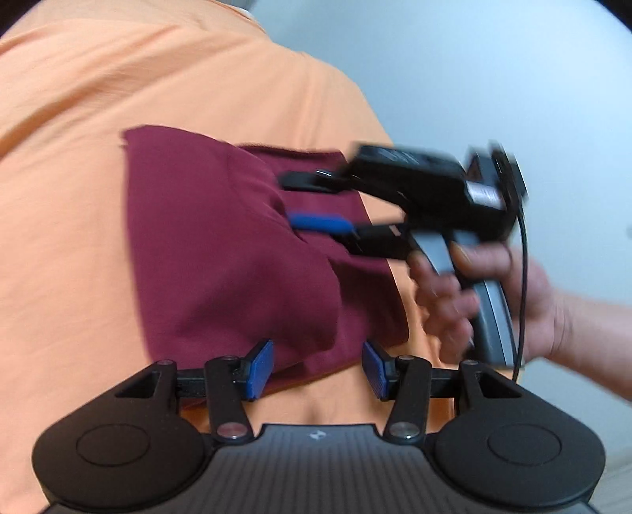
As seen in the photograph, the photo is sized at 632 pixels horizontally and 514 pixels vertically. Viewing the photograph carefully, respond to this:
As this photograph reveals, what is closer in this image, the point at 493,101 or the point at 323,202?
the point at 323,202

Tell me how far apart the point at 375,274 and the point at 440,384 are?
9.02 inches

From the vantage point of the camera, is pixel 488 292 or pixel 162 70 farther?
pixel 162 70

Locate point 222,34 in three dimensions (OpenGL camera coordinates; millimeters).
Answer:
(-172, 432, -381)

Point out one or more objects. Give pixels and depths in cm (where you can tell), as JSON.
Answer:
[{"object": "maroon garment", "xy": [233, 254]}, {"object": "orange bed sheet", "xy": [70, 197], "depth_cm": 16.1}]

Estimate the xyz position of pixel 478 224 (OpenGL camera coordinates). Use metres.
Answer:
(0.120, 0.034, -0.190)

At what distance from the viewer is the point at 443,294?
19.3 centimetres

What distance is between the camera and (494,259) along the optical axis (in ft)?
0.62

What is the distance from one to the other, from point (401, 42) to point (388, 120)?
21.46 inches

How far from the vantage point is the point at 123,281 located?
168 millimetres

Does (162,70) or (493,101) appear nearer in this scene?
(162,70)

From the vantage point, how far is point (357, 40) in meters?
1.41

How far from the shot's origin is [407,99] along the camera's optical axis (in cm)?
117.4

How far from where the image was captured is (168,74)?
11.33 inches

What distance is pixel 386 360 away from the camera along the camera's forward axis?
0.344 feet

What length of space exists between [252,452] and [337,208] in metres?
0.32

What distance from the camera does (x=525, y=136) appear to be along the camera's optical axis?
31.66 inches

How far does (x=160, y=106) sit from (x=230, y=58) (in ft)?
0.71
